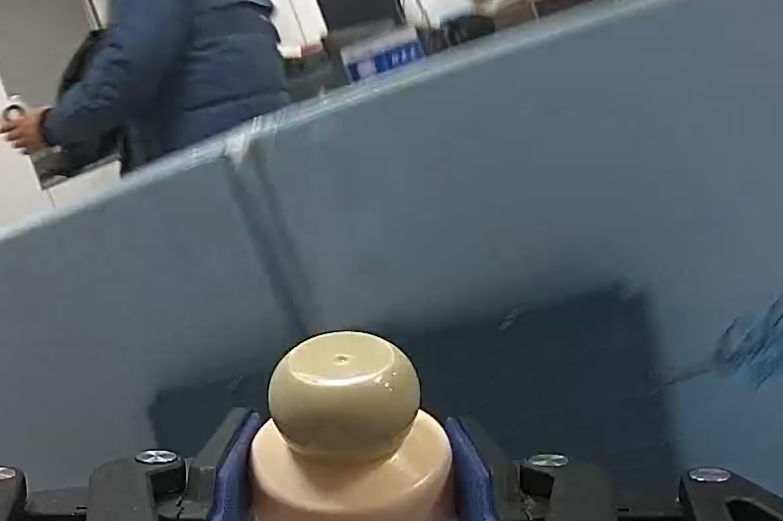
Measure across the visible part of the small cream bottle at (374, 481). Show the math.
True span ≈ 3.2 cm
Endpoints: (253, 491), (454, 476)
Span in pixels = sqrt((454 - 253)^2 + (491 - 476)^2) = 202 px
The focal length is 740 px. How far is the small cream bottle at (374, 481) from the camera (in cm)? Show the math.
Distance from the camera = focal length * true span / span in pixels = 740 * 3.2 / 202 = 11.7 cm
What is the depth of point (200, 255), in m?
0.283
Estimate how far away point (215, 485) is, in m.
0.101
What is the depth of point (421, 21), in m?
3.506
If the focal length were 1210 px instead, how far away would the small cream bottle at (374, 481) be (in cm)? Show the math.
Distance from the camera = focal length * true span / span in pixels = 1210 * 3.2 / 202 = 19.2 cm
